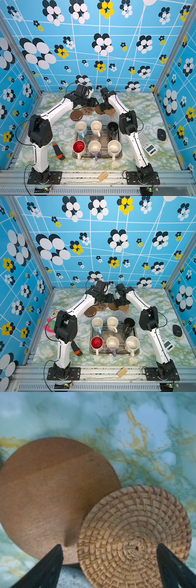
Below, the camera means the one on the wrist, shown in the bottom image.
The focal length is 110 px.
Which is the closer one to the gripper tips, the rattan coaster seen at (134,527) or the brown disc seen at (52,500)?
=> the rattan coaster
